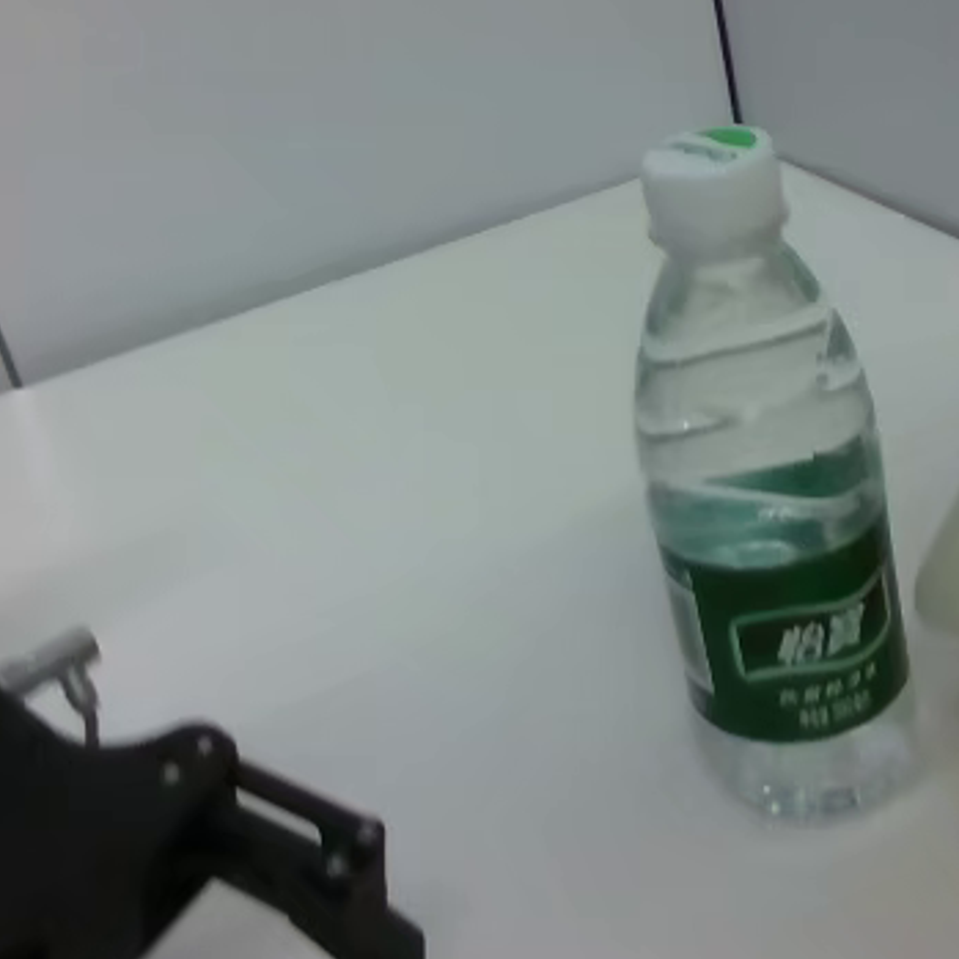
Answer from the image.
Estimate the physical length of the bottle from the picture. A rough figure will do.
about 173 mm
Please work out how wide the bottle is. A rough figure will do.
about 56 mm
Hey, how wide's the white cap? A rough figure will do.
about 30 mm
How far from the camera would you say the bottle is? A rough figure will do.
about 384 mm
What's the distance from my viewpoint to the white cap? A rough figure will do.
about 365 mm
